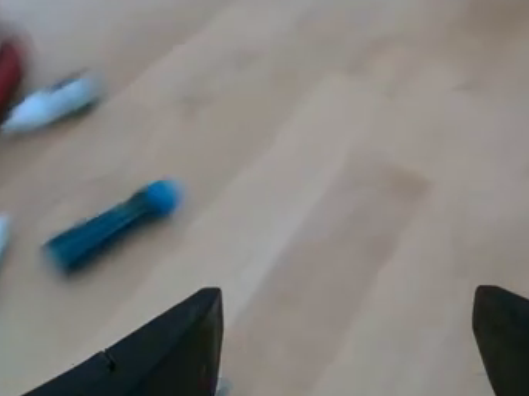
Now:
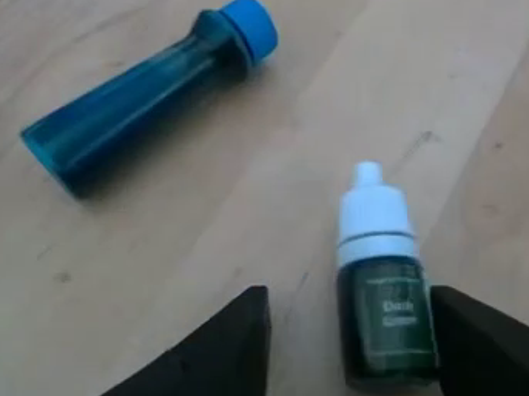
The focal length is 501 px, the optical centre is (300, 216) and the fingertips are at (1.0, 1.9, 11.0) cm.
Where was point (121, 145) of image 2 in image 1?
[94, 250]
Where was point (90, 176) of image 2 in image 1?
[77, 263]
